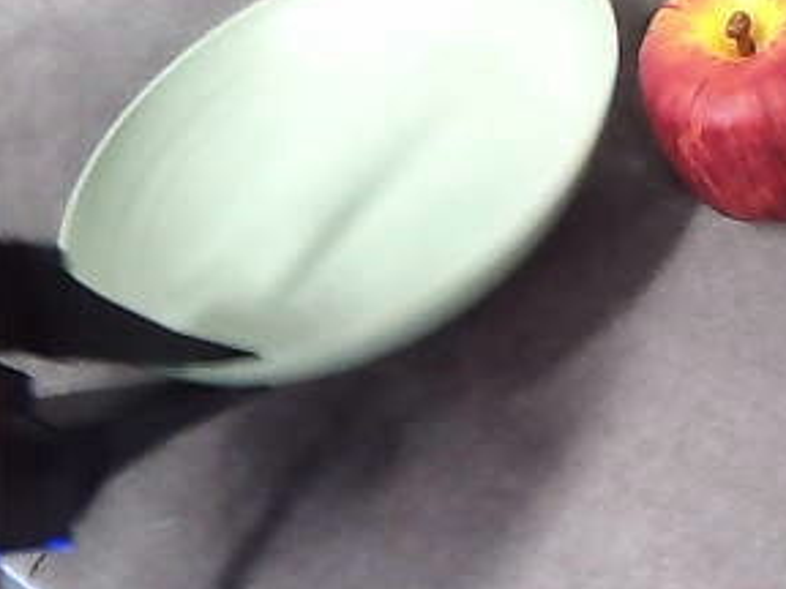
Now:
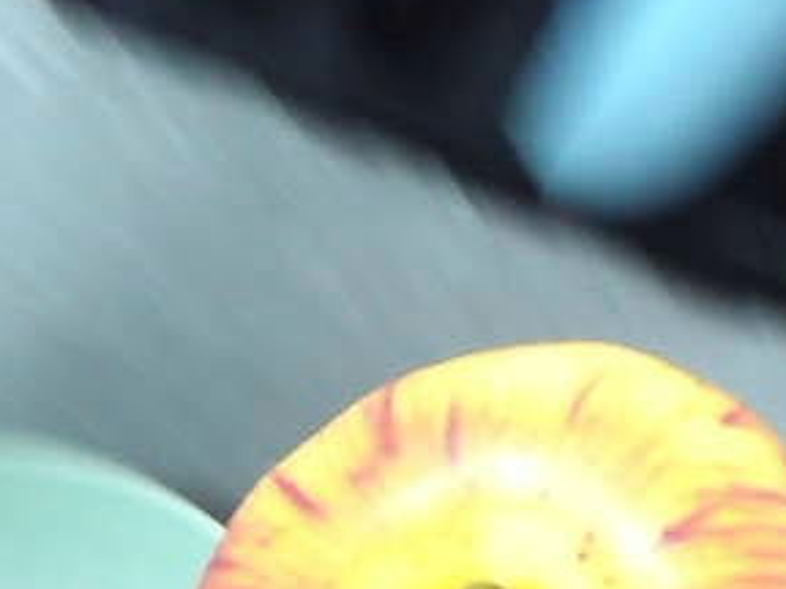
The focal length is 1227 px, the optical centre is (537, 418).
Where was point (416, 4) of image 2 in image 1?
out of view
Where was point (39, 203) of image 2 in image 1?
out of view
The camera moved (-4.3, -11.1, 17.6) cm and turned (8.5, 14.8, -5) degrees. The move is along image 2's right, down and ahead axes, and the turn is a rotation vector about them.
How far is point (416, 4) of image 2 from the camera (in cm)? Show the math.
Same point in image 1: out of view, so can't triangulate
Estimated depth ~ 30.6 cm
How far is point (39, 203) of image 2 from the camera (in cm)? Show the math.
Same point in image 1: out of view, so can't triangulate
Estimated depth ~ 32.1 cm
